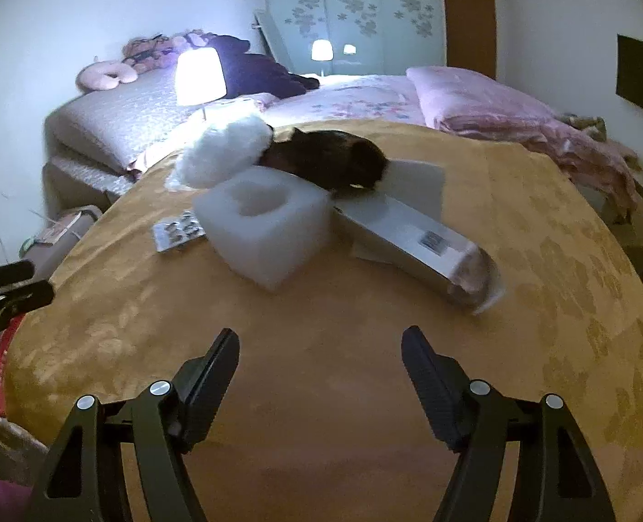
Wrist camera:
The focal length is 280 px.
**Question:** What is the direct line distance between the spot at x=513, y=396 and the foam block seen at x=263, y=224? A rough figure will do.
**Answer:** 6 in

